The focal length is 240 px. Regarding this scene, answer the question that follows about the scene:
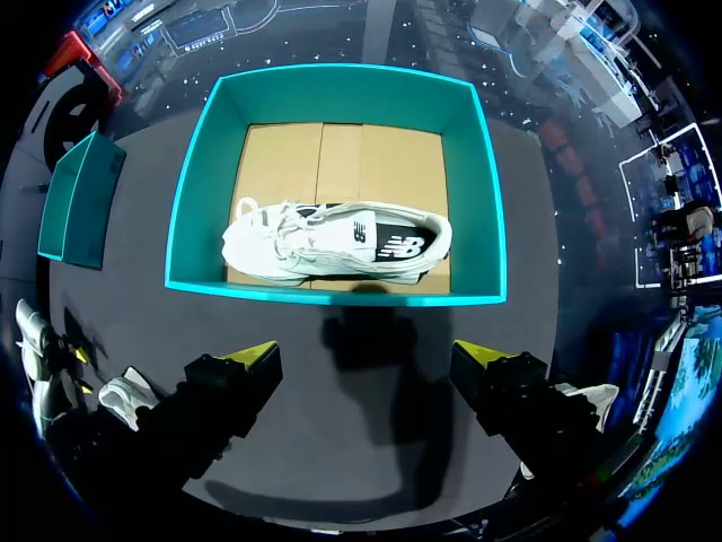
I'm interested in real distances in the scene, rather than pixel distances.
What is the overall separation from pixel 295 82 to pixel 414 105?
0.18 metres

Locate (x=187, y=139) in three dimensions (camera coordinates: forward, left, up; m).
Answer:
(0.350, 0.374, 0.255)

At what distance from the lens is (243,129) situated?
1.109ft

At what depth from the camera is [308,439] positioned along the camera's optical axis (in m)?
0.31

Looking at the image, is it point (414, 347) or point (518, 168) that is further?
point (518, 168)

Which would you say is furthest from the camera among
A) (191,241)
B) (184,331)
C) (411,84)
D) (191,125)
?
(191,125)

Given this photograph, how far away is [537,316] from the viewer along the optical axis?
1.212ft

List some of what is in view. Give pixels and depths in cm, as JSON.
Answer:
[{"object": "white shoe", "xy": [333, 242], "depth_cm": 24.7}]

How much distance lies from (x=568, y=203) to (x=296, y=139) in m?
0.61

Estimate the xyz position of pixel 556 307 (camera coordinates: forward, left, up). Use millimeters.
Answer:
(376, -399, -98)

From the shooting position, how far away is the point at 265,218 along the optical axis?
0.27 m

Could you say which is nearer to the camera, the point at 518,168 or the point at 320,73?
the point at 320,73

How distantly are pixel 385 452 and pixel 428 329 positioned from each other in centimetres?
24.1

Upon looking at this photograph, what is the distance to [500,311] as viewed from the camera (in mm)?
363

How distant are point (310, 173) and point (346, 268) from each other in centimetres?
19.1

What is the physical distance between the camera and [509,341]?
1.178 feet

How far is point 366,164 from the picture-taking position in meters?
0.36

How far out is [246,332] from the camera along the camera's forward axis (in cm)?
32.7
